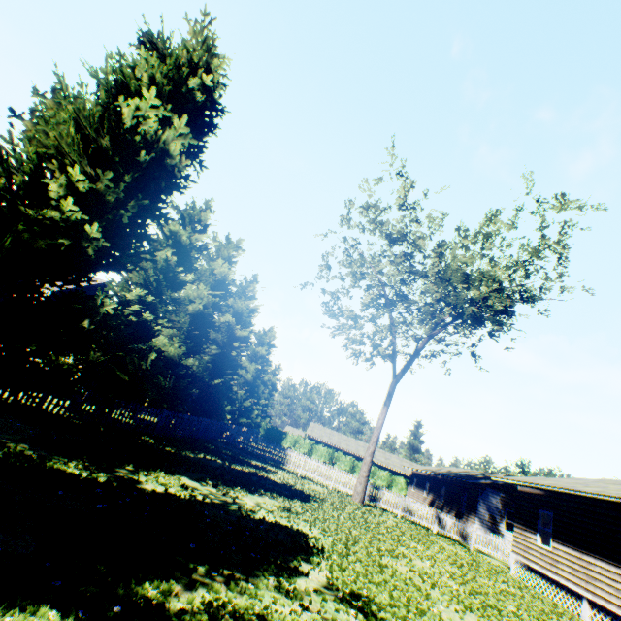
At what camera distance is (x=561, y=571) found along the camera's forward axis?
13.6 m

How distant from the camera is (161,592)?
3697 millimetres

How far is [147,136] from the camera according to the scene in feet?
29.9

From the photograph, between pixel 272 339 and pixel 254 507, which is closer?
pixel 254 507

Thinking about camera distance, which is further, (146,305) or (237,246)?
(237,246)

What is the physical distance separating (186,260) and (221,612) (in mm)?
12880

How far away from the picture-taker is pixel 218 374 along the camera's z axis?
21891 millimetres

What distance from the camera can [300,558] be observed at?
6461 millimetres

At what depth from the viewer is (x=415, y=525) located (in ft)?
69.6

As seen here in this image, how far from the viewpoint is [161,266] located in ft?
44.0

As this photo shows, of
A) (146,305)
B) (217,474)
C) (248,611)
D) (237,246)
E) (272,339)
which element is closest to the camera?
(248,611)

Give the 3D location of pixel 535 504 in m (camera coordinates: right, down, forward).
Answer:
(11.85, 10.21, 16.38)

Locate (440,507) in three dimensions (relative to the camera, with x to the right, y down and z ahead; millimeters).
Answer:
(13044, 19883, 31266)

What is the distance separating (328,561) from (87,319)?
8.16m

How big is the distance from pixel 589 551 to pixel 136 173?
21698 millimetres

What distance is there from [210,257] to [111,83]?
11633 mm

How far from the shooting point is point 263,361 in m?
38.7

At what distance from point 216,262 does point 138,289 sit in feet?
23.2

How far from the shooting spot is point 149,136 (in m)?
9.34

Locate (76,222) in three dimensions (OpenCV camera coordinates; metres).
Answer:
(-6.41, -2.40, 8.49)

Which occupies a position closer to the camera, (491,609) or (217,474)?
(491,609)

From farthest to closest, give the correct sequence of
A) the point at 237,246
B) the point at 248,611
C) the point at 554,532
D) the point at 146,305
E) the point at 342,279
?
the point at 342,279 > the point at 237,246 > the point at 554,532 > the point at 146,305 > the point at 248,611

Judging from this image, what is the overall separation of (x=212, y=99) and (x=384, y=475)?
48489 mm
